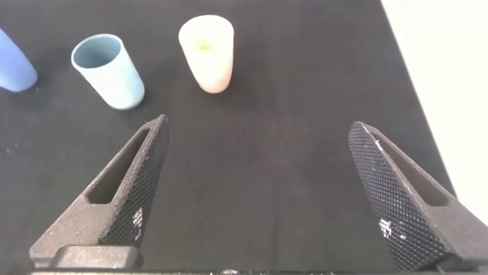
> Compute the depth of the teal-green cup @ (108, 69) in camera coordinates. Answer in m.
About 0.337 metres.
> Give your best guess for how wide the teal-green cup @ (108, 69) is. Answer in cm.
About 7.0 centimetres.
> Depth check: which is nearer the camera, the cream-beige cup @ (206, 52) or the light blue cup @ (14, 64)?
The cream-beige cup.
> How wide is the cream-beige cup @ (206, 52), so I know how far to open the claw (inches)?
About 2.8 inches.
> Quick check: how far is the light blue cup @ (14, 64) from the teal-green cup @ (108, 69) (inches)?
About 8.3 inches.
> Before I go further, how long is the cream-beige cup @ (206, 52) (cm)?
About 11.6 centimetres.
